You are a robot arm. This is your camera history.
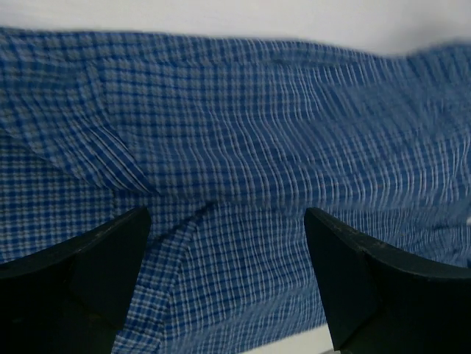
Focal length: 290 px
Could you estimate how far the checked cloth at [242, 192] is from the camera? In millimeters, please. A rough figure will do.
~203 mm
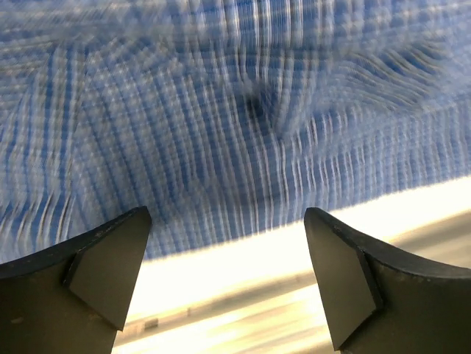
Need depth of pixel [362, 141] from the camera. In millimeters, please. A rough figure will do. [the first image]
~248 mm
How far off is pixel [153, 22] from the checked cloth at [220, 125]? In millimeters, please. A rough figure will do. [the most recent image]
~55 mm
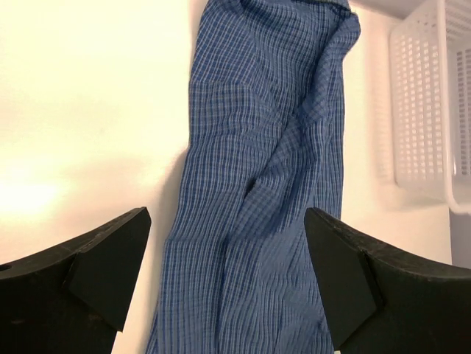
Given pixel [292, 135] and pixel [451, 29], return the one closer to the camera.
Pixel [292, 135]
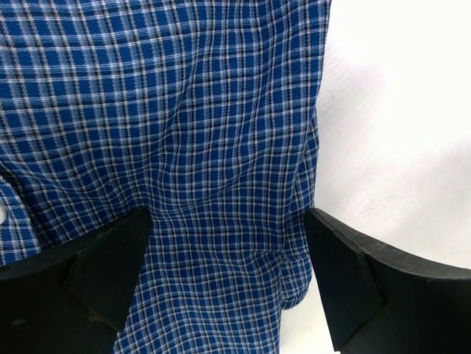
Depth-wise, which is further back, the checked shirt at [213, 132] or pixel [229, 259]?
Pixel [229, 259]
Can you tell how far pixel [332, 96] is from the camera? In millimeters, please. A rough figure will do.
~156 mm
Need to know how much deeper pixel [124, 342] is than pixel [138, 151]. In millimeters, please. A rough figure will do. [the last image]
~22 mm
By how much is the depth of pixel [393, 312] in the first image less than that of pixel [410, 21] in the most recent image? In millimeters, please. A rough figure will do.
84 mm
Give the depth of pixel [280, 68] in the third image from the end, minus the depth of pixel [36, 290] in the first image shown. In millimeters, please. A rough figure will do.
72 mm
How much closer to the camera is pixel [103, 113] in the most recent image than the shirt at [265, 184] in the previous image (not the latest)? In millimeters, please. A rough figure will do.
210 mm
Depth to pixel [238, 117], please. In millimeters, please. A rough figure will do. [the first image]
~217 mm
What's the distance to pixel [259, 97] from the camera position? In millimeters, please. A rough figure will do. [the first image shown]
~224 mm
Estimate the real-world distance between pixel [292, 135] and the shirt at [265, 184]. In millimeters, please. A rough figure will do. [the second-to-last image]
~78 mm
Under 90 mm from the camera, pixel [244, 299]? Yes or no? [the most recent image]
No
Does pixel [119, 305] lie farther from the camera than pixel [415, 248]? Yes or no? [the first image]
No
